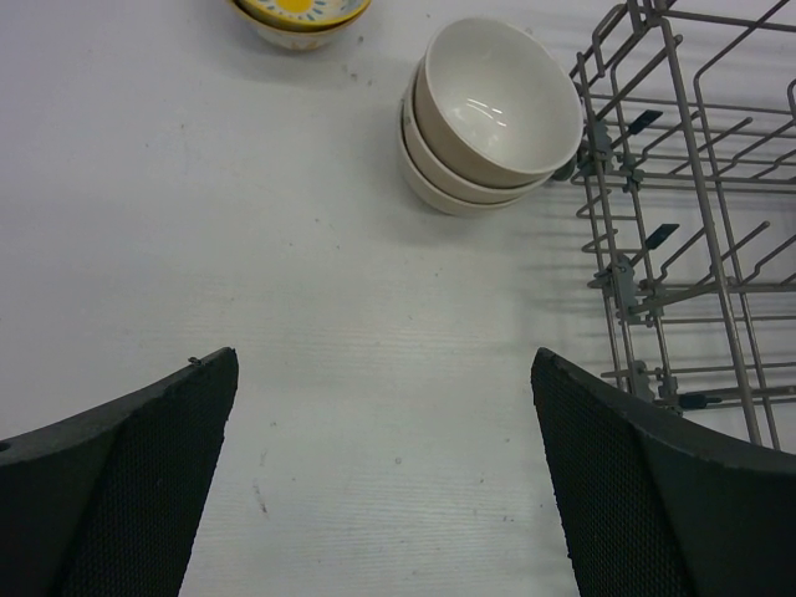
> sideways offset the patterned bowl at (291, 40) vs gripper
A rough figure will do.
That's 0.07 meters to the left.
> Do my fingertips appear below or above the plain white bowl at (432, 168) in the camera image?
The fingertips appear below the plain white bowl at (432, 168) in the camera image.
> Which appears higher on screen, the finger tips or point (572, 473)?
The finger tips are higher in the photo.
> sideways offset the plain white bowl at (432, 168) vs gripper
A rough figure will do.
That's 0.03 meters to the right.
